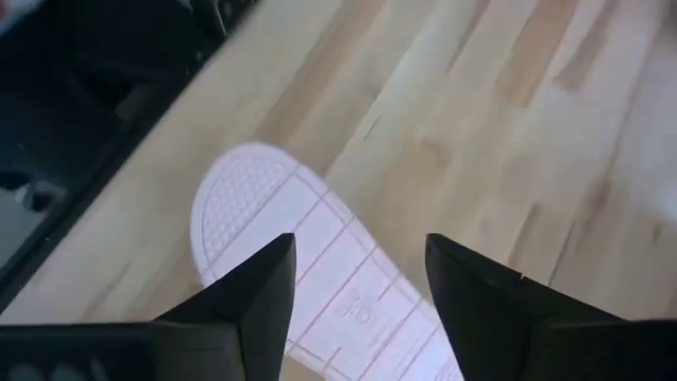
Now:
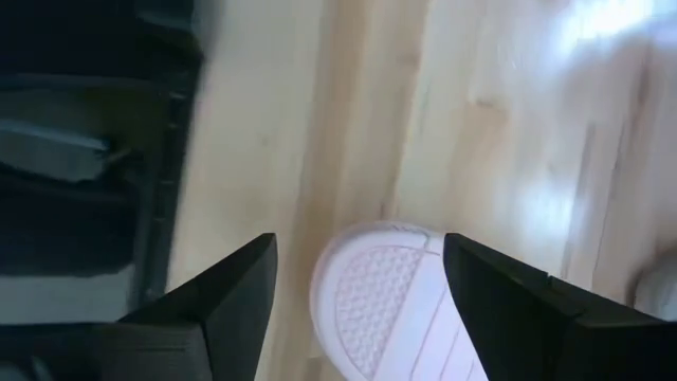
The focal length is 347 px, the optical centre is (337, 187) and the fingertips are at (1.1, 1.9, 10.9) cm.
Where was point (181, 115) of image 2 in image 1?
[193, 68]
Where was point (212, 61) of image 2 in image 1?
[229, 45]
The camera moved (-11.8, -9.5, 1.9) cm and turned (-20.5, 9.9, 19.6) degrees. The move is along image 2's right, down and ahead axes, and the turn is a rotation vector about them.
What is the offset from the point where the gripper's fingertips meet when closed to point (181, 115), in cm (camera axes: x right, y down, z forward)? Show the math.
Match in image 1: (193, 68)
Lens distortion: small
Corrected for the turn = (193, 68) rotated by (20.5, -9.9, -19.6) degrees = (9, -28)
Parallax in x = 9 − 181 = -172 px
Pixels from centre = 9 − 337 = -328 px
Depth = (focal length × move right − pixels from centre × move ahead) ÷ parallax = (347 × (-11.8) − (-328) × 1.9) ÷ (-172) = (-4094.6 − (-623.2)) ÷ (-172) = -3471.4 ÷ (-172) = 20.2 cm
Right of the camera = (x − centre x) × depth ÷ focal length = (181 − 337) × 20.2 ÷ 347 = -9.1 cm
Down from the camera = (y − centre y) × depth ÷ focal length = (115 − 187) × 20.2 ÷ 347 = -4.2 cm
Offset = (right, down, depth) − fingertips = (-9.1, -4.2, 20.2) − (1.1, 1.9, 10.9) = (-10.2, -6.1, 9.3) cm
Would closing now pinch that exact spot? no
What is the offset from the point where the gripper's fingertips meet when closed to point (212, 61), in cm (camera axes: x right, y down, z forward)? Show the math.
Match in image 1: (229, 45)
Lens distortion: small
Corrected for the turn = (229, 45) rotated by (20.5, -9.9, -19.6) degrees = (39, -77)
Parallax in x = 39 − 212 = -173 px
Pixels from centre = 39 − 337 = -298 px
Depth = (focal length × move right − pixels from centre × move ahead) ÷ parallax = (347 × (-11.8) − (-298) × 1.9) ÷ (-173) = (-4094.6 − (-566.2)) ÷ (-173) = -3528.4 ÷ (-173) = 20.4 cm
Right of the camera = (x − centre x) × depth ÷ focal length = (212 − 337) × 20.4 ÷ 347 = -7.3 cm
Down from the camera = (y − centre y) × depth ÷ focal length = (61 − 187) × 20.4 ÷ 347 = -7.4 cm
Offset = (right, down, depth) − fingertips = (-7.3, -7.4, 20.4) − (1.1, 1.9, 10.9) = (-8.4, -9.3, 9.5) cm
Would closing now pinch that exact spot? no
